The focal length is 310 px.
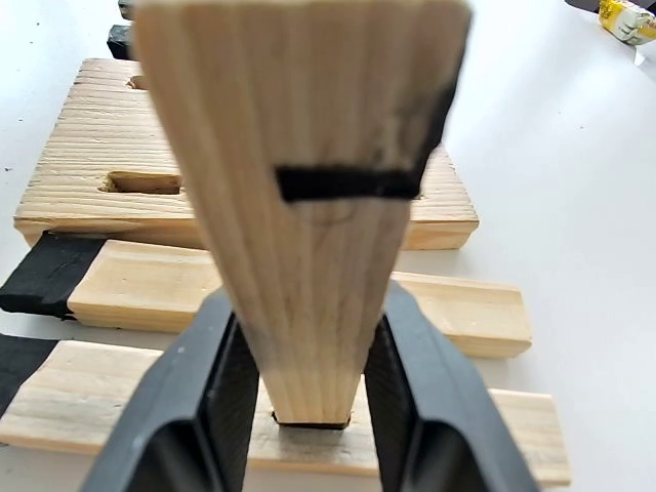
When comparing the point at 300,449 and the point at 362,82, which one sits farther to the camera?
the point at 300,449

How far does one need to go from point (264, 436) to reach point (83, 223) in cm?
11.5

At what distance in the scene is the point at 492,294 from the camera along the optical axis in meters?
0.146

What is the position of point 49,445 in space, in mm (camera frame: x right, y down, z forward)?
(-85, 56, 95)

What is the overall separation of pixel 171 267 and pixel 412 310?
0.339ft

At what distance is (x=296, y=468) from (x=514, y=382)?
3.81 inches

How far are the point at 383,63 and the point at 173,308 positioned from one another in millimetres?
115

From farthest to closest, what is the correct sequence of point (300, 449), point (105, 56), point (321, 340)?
point (105, 56) > point (300, 449) > point (321, 340)

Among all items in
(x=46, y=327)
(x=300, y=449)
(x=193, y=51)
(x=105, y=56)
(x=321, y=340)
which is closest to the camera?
(x=193, y=51)

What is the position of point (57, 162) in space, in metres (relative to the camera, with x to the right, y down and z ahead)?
(-0.127, -0.048, 0.148)

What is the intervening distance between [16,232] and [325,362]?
0.161m

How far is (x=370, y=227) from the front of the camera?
1.77 inches

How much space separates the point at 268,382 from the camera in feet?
0.258

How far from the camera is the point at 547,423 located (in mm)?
113

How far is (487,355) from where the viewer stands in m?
0.138

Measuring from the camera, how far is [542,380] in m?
0.134

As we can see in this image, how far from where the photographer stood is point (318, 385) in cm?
7.9

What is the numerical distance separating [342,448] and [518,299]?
0.106 m

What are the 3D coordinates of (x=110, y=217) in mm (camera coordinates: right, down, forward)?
(-92, -20, 135)

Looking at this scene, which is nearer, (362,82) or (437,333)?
(362,82)

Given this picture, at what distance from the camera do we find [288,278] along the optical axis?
0.170 feet

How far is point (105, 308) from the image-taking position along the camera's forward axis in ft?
0.389
